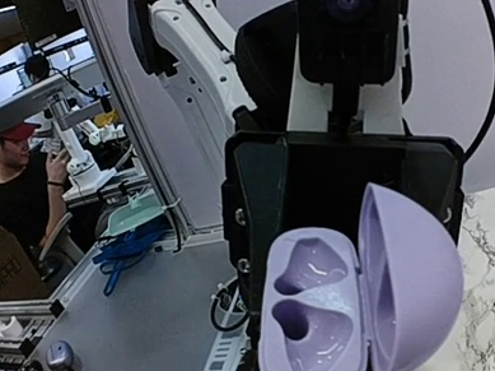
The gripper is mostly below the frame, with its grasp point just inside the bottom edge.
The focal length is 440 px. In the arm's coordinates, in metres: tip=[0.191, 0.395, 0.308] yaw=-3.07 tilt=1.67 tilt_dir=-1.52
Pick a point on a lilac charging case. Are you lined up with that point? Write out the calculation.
Lilac charging case: pixel (341, 310)
Going straight down, the gripper lands at: (314, 368)
Offset right in the picture: about 0.012 m
Offset up in the picture: about -0.005 m, after correcting for the viewing angle (in raw pixels, the point is above the landing spot)
Picture right, in the arm's axes = (cos(yaw), sin(yaw)) = (cos(-3.07), sin(-3.07)) = (-0.997, -0.072)
Picture up, in the arm's axes = (-sin(yaw), cos(yaw)) = (0.072, -0.997)
Move = offset right * picture right + offset up * picture up = 0.012 * (-0.997, -0.072) + (-0.005) * (0.072, -0.997) = (-0.012, 0.004) m
New position = tip + move = (0.191, 0.395) + (-0.012, 0.004) = (0.179, 0.399) m
Distance to move = sqrt((-0.012)^2 + 0.004^2) = 0.013 m
Lined up (within 0.02 m)? 0.013 < 0.02, so yes
